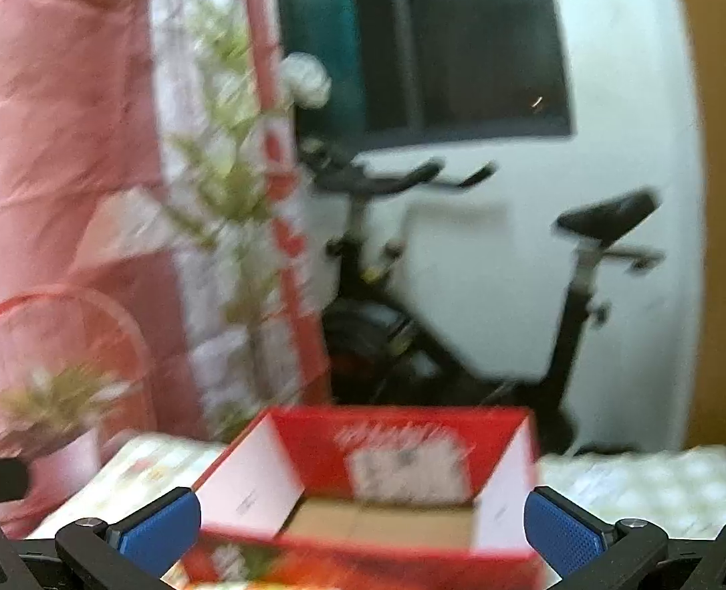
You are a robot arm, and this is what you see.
Is the distance from the camera to the surface at (415, 145) smaller than the distance from the camera to the surface at (306, 433)? Reply YES or NO. -> NO
Guess how far the surface at (368, 43) is from the lens. Give it in meters. A rough figure will do. -> Around 1.6 metres.
For this image, is the camera closer to the surface at (347, 85) or not, when compared with the surface at (458, 170)? Reply YES or NO. -> NO
